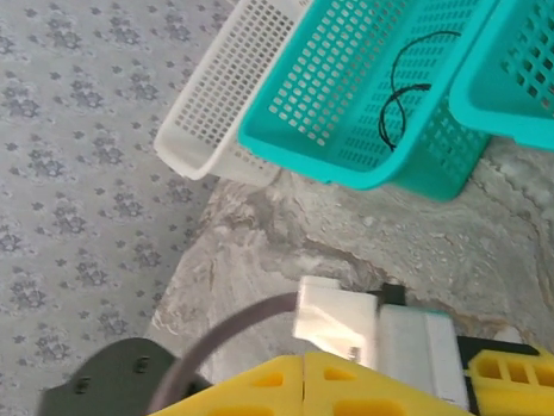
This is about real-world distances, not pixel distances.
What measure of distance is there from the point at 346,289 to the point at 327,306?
10.65 inches

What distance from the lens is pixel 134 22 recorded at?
722 millimetres

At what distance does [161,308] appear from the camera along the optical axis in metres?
0.697

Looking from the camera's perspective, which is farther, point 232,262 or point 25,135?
point 25,135

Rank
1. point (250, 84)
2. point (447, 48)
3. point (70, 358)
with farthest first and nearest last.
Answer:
point (250, 84)
point (70, 358)
point (447, 48)

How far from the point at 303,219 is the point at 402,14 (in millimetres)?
269

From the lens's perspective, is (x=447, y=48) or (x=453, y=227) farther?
(x=447, y=48)

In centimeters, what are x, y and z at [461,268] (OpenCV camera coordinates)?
(14.0, 4.6, 34.6)

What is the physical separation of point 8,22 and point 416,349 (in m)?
0.699

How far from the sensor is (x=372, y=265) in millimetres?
417

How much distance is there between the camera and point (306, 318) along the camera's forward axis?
0.169m

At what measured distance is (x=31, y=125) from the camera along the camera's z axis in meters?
0.653

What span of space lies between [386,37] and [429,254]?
290mm

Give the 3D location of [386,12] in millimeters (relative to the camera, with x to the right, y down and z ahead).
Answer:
(129, -229, 535)

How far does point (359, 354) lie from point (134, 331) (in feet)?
2.171

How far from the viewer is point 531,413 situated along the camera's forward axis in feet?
0.608

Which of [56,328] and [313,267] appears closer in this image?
[313,267]

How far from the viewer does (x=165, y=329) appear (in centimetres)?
65.7

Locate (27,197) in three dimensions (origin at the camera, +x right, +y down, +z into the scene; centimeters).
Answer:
(-34.4, -1.5, 65.5)

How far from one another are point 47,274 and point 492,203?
59.7 cm

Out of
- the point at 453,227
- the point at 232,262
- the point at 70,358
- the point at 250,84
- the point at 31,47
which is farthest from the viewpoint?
the point at 250,84

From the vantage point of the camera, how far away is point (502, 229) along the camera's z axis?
0.334 m

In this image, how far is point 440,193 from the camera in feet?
1.196
